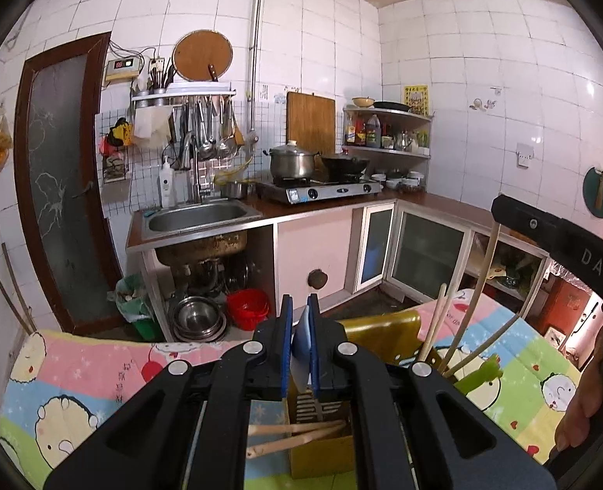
Operator: Tell me which of point (486, 367) and point (238, 379) is more distant from the lens. Reply in plain English.
Robot: In this photo, of point (486, 367) and point (238, 379), the more distant one is point (486, 367).
Operator: what's the real distance point (130, 332) to point (285, 120)
[inches] Reply in plain English.
Robot: The segment joining point (130, 332) and point (285, 120) has a length of 69.0 inches.
Operator: How much depth separates point (505, 268) from point (285, 120) in inches? Reply in plain English.
Robot: The front-to-back separation from point (505, 268) back to point (285, 120) is 17.1 inches.
Operator: Work out how far point (238, 379) is from point (220, 422). [inches] Reply in plain English.
Robot: Between point (238, 379) and point (220, 422), the distance is 0.7 inches.
Operator: Of point (130, 332) and point (220, 422), which lies nearer to the camera? Reply in plain English.
Robot: In the comparison between point (130, 332) and point (220, 422), the closer to the camera is point (220, 422).
Operator: Estimate the camera's range to point (223, 201). [inches] Reply in plain English.
Robot: Measured from the camera, point (223, 201) is 49.4 inches away.
Operator: Point (223, 201) from point (505, 268), distance in inches? Reply in plain English.
Robot: The distance separating point (223, 201) and point (505, 268) is roughly 66.7 inches.
